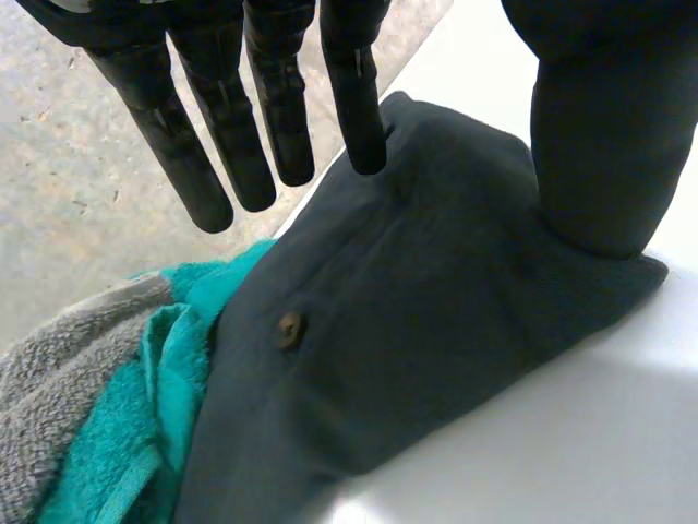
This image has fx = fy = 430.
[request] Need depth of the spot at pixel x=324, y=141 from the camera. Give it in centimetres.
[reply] The camera sees the spot at pixel x=324, y=141 at a depth of 53.7 centimeters.
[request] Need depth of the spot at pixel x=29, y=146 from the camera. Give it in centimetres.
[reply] The camera sees the spot at pixel x=29, y=146 at a depth of 39.5 centimeters.
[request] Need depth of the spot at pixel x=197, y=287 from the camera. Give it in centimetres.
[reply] The camera sees the spot at pixel x=197, y=287 at a depth of 22.7 centimeters.
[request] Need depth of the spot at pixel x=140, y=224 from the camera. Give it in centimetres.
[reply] The camera sees the spot at pixel x=140, y=224 at a depth of 43.7 centimeters.
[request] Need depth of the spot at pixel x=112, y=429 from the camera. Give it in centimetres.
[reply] The camera sees the spot at pixel x=112, y=429 at a depth of 16.0 centimeters.
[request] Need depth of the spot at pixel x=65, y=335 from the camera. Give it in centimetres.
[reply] The camera sees the spot at pixel x=65, y=335 at a depth of 19.9 centimeters.
